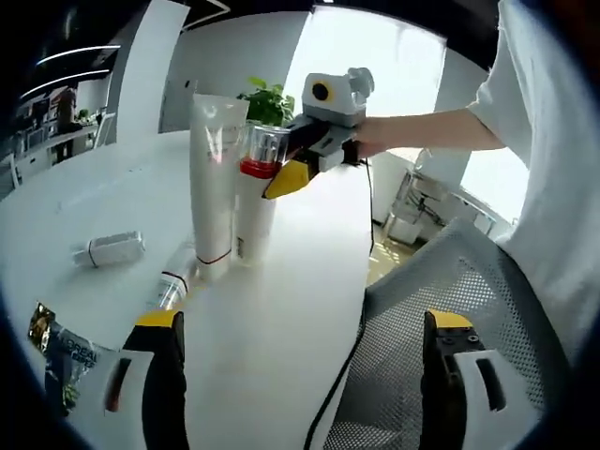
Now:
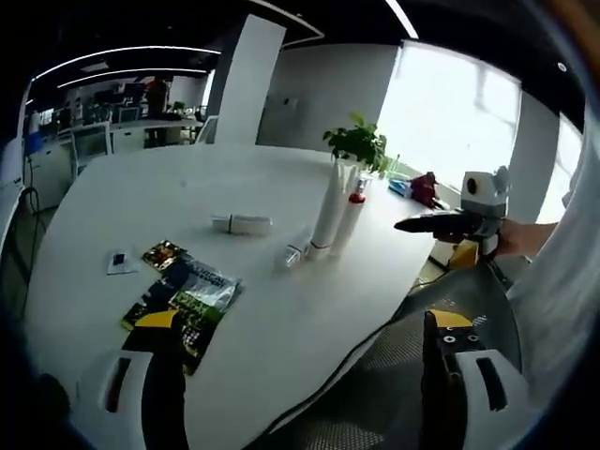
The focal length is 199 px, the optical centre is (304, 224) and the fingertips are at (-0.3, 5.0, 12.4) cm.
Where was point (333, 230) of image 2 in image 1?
[223, 228]
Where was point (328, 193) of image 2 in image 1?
[192, 167]
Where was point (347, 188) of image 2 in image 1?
[225, 152]
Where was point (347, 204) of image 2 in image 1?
[237, 181]
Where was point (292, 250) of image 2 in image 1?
[168, 280]
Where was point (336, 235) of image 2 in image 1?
[234, 236]
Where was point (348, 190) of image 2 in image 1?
[229, 156]
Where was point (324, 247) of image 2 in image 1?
[219, 258]
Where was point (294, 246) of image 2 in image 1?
[171, 271]
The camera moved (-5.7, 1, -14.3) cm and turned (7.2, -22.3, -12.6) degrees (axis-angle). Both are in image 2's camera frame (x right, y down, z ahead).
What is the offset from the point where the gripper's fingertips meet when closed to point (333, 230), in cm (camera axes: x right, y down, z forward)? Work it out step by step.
In image 1: (223, 228)
Lens distortion: too large to triangulate
Estimated depth ≈ 33.8 cm
Right of the camera = (x − centre x) × depth ÷ focal length = (333 − 304) × 33.8 ÷ 199 = 4.9 cm
Down from the camera = (y − centre y) × depth ÷ focal length = (230 − 224) × 33.8 ÷ 199 = 1.0 cm
Offset = (right, down, depth) − fingertips = (4.9, 1.0, 33.8) − (-0.3, 5.0, 12.4) = (5.2, -4.0, 21.4) cm
Between the fingers? no
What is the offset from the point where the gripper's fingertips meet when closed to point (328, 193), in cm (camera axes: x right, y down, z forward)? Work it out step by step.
In image 1: (192, 167)
Lens distortion: too large to triangulate
Estimated depth ≈ 30.3 cm
Right of the camera ≈ 3.8 cm
Down from the camera ≈ -4.8 cm
Offset = (right, down, depth) − fingertips = (3.8, -4.8, 30.3) − (-0.3, 5.0, 12.4) = (4.1, -9.8, 17.9) cm
Between the fingers? no
